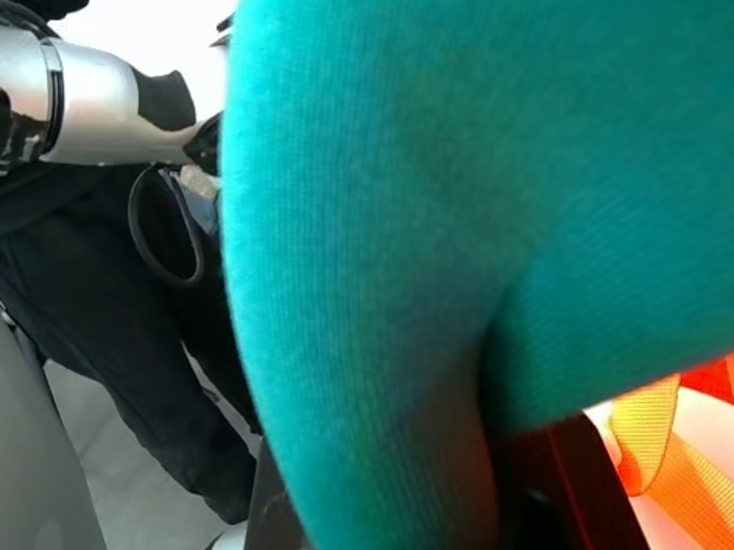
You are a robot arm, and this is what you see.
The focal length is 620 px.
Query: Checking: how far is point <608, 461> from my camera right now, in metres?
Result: 0.068 m
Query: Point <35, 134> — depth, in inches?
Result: 11.9 in
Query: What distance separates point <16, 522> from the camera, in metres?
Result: 0.224 m
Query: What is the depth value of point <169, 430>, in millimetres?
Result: 902 mm
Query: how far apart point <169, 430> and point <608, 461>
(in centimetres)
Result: 91.5 cm
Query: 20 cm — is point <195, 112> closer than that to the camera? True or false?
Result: False
